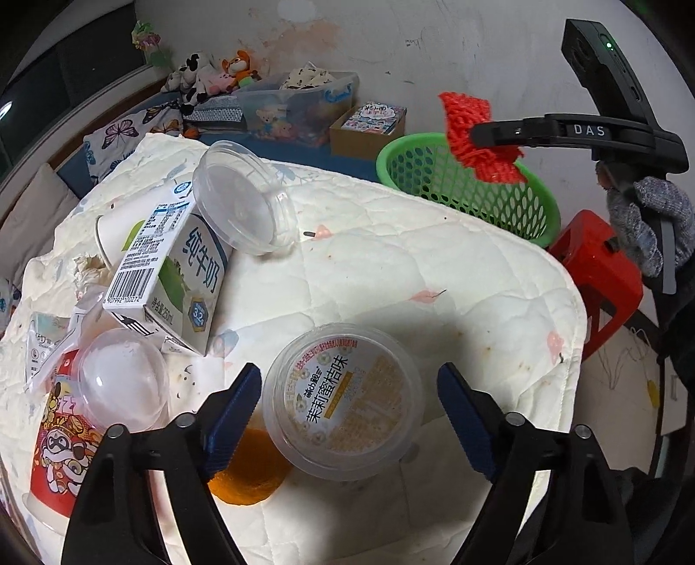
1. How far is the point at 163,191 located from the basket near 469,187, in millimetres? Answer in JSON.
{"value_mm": 475}
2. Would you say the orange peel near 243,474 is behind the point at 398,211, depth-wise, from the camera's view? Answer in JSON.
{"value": false}
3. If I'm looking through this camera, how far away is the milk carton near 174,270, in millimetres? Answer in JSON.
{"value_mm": 122}
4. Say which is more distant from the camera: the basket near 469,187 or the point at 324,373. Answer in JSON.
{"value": "basket near 469,187"}
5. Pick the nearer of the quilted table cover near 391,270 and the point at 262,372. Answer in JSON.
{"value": "point at 262,372"}
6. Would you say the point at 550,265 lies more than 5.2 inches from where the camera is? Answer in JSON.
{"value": true}
